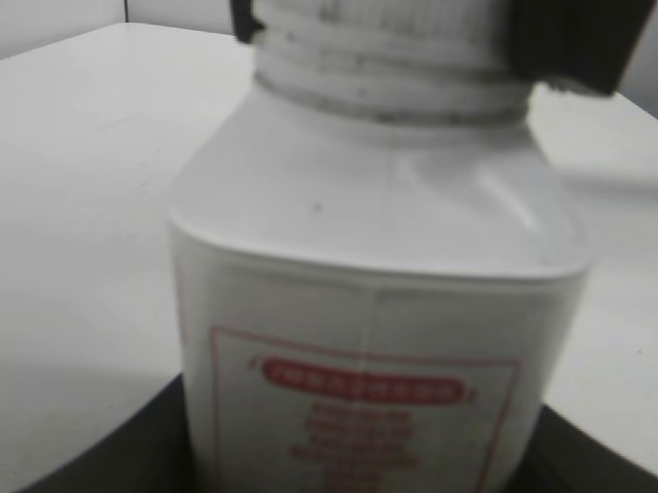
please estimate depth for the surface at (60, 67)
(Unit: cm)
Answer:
It's 42.1 centimeters away.
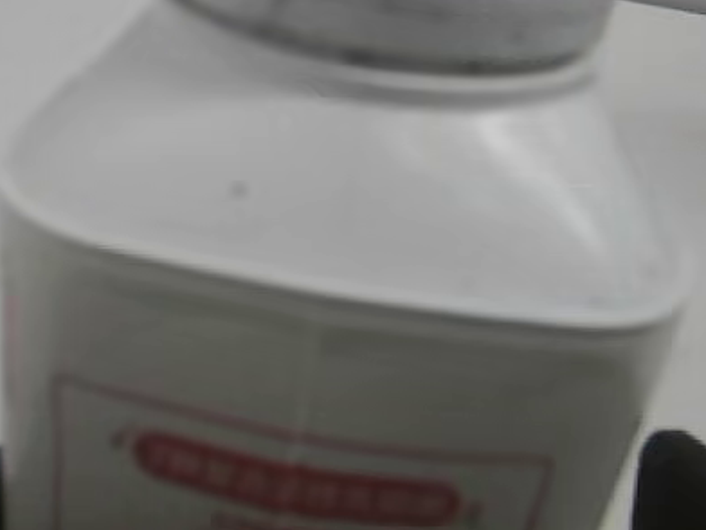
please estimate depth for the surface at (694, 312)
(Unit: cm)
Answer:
It's 26.1 centimeters away.
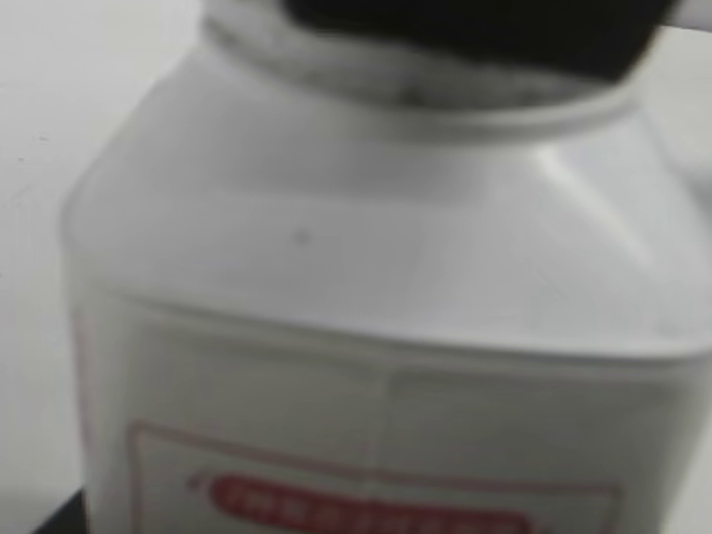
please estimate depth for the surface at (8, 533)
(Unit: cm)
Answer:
It's 14.7 centimeters away.
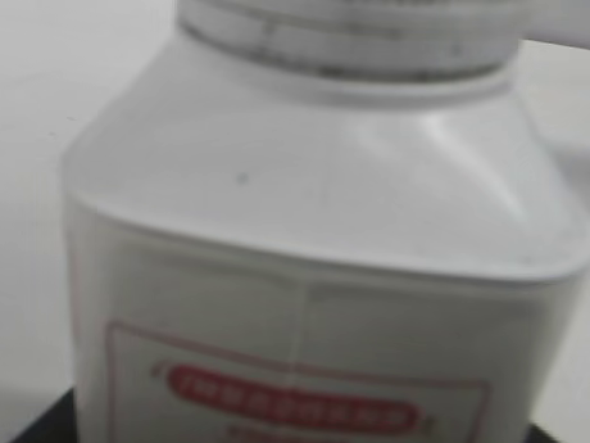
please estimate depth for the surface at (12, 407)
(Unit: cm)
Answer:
It's 15.1 centimeters away.
